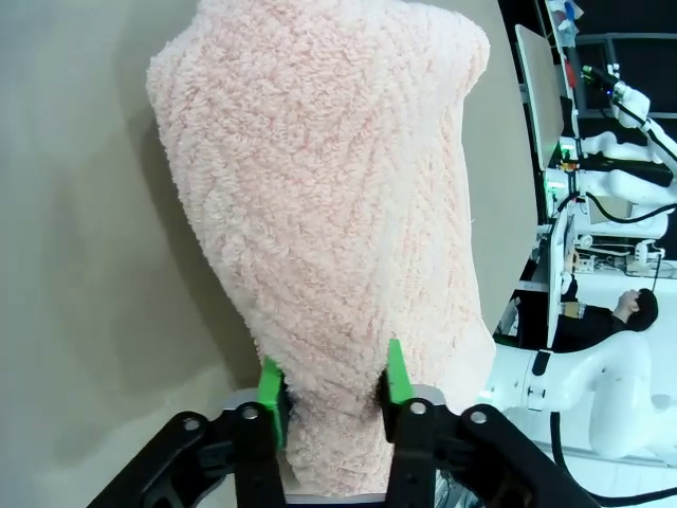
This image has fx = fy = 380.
Question: Locate the towel with one point.
Answer: (339, 211)

Question: camera to point (204, 128) distance pls
Give it in centimeters.
Answer: It's about 10.2 centimeters away.

Question: How far are point (120, 310) and point (143, 276) from each other (centimeters)?
Answer: approx 1.6 centimeters

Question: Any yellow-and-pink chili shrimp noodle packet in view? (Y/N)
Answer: N

